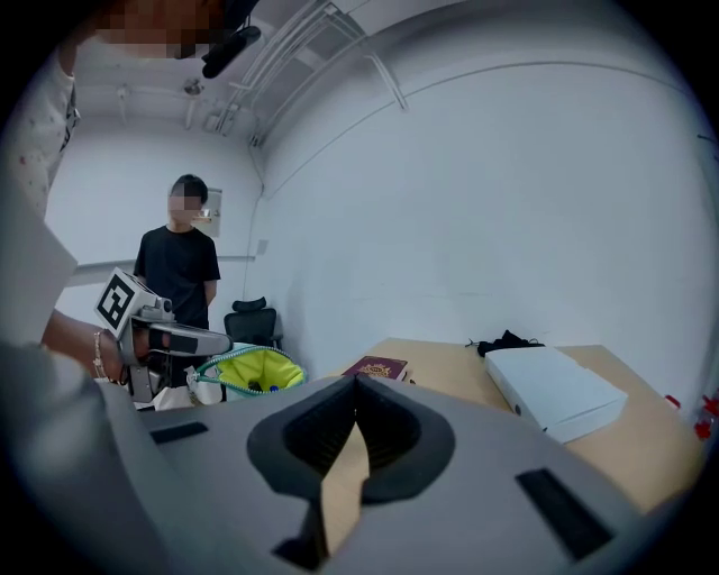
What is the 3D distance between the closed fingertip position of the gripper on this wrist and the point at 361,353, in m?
0.952

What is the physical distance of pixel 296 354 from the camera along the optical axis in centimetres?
147.5

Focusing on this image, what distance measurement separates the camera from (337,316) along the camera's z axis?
3.579 ft

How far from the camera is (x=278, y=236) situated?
1.465 meters

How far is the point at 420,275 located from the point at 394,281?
134mm

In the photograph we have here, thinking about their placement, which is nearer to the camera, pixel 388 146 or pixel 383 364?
pixel 383 364

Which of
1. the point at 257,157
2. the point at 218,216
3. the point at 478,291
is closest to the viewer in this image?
the point at 478,291

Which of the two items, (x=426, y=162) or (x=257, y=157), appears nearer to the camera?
(x=426, y=162)

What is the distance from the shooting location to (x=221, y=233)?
137.1 cm

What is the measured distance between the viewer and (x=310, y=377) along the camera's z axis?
137.4 centimetres

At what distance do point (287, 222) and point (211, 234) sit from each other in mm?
810

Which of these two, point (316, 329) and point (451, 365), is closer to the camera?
point (451, 365)

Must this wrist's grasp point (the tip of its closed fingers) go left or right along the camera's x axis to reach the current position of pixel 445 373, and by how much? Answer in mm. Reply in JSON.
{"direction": "right", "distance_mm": 274}

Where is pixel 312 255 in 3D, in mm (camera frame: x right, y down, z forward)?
(-340, -251, 1186)

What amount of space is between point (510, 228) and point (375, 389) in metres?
0.754

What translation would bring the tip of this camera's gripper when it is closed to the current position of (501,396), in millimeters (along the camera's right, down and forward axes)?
(352, 207, 193)

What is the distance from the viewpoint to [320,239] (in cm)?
112.1

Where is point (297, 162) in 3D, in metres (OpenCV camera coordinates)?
(-0.547, -1.118, 1.223)

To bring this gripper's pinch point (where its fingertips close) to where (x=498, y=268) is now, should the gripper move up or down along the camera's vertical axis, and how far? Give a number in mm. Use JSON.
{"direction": "up", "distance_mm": 135}

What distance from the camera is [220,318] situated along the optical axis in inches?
54.22

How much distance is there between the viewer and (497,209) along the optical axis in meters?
0.518

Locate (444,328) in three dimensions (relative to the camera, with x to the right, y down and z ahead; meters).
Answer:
(0.374, 0.170, 0.697)

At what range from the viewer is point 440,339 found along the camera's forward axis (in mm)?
708

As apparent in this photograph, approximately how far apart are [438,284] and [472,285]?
14.1 centimetres

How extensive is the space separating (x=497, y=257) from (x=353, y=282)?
28.51 inches

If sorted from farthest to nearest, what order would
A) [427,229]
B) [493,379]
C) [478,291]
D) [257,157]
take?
[257,157] → [427,229] → [478,291] → [493,379]

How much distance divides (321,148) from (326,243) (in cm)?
74.9
